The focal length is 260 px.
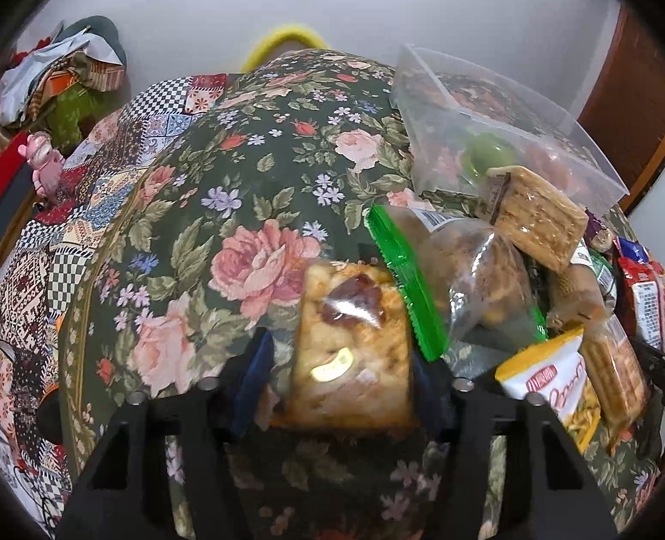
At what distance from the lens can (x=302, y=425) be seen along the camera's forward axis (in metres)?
0.088

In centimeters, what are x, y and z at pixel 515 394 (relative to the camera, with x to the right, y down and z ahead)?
(7.8, 5.4, 8.4)

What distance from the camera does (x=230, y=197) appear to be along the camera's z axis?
0.161 meters

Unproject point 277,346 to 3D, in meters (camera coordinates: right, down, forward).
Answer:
(-0.026, 0.036, 0.119)

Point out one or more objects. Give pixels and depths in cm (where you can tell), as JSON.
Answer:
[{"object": "clear-wrapped nut pastry bar", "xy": [352, 345]}, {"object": "wafer pack", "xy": [538, 216], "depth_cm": 9.8}, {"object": "pink figurine", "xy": [45, 160]}, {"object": "floral tablecloth", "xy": [251, 203], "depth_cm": 15.9}]

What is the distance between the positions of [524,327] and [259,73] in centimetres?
44.5

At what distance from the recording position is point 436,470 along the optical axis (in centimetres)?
8.3

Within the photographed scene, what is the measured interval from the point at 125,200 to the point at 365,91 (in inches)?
11.37

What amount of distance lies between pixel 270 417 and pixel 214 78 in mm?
793

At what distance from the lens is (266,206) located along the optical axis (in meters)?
0.158

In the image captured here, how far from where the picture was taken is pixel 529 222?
0.101m

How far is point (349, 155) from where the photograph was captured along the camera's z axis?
0.191m

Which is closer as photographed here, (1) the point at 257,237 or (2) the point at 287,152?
(1) the point at 257,237

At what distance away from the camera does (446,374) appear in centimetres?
8.1

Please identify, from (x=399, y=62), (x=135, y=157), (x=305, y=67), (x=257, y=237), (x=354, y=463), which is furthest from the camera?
(x=135, y=157)

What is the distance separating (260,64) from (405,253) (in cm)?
133.9

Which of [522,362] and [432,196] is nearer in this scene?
[522,362]

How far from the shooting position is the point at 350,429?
87 millimetres
